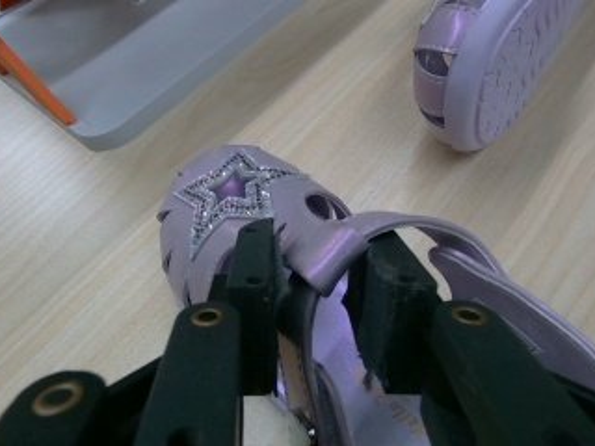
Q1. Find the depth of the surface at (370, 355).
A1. 8.5 centimeters.

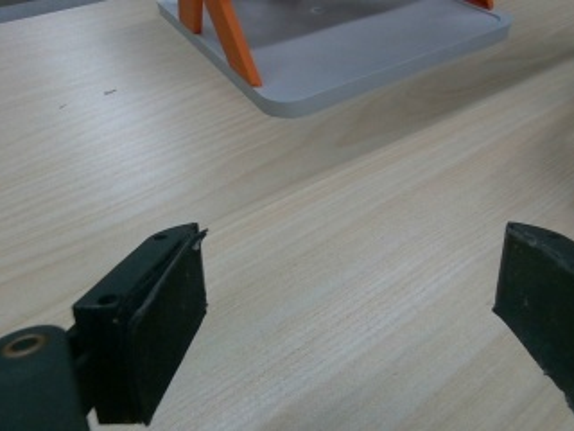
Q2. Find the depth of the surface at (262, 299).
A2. 16.0 centimeters.

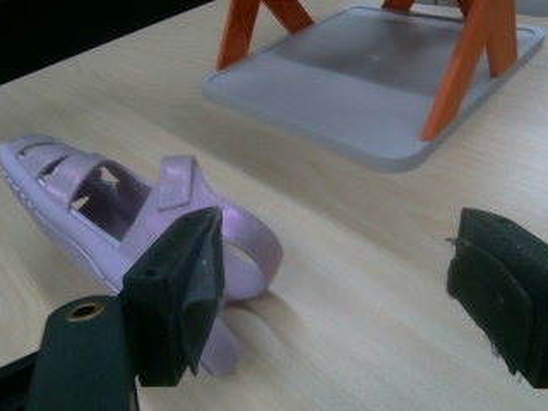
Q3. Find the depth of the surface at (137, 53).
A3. 49.7 centimeters.

